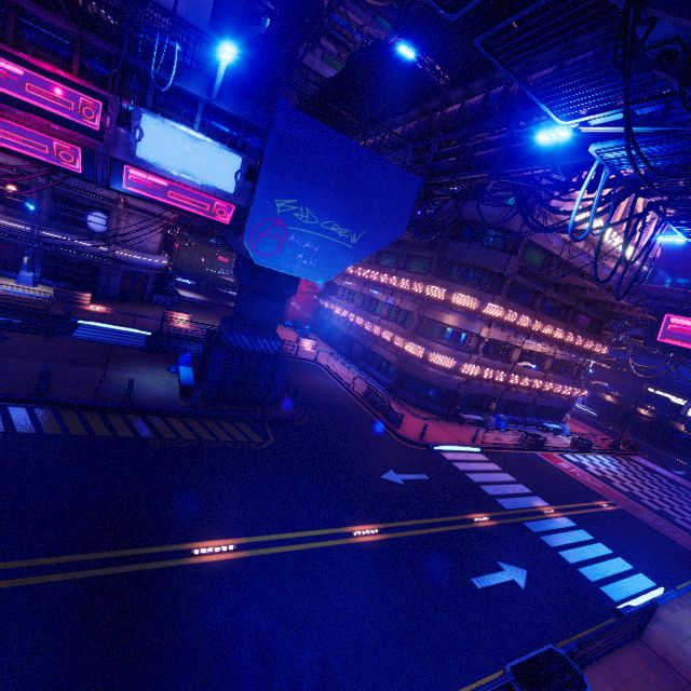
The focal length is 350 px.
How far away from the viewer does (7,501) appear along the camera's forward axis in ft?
29.6

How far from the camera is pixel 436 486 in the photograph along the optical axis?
1681 centimetres

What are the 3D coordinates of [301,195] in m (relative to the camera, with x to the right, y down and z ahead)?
(-1.81, -6.20, 14.34)

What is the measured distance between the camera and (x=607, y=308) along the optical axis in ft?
96.5

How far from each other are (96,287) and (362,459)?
90.6 ft

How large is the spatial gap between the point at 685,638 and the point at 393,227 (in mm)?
18793

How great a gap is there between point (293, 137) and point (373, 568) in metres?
15.6

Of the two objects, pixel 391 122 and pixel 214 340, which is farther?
pixel 391 122

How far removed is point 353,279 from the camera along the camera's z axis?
38906 millimetres

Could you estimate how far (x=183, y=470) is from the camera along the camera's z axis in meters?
12.3

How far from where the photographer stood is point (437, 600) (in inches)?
404

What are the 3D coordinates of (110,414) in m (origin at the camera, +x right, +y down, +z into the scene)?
(-9.63, 2.81, 14.17)

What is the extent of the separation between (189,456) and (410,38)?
20398 mm

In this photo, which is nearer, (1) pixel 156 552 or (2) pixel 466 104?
(1) pixel 156 552

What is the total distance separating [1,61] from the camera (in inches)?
377

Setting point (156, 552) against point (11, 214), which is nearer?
point (156, 552)

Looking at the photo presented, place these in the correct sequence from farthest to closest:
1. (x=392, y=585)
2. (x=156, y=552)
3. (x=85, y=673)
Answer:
1. (x=392, y=585)
2. (x=156, y=552)
3. (x=85, y=673)

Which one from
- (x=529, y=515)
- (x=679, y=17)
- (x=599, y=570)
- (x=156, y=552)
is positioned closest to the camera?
(x=679, y=17)

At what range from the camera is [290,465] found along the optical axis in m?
14.6

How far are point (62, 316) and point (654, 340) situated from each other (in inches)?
1995

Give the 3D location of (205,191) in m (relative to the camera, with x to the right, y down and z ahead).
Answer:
(-5.28, -5.81, 13.05)

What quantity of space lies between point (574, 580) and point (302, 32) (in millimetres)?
31728

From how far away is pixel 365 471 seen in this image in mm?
16094
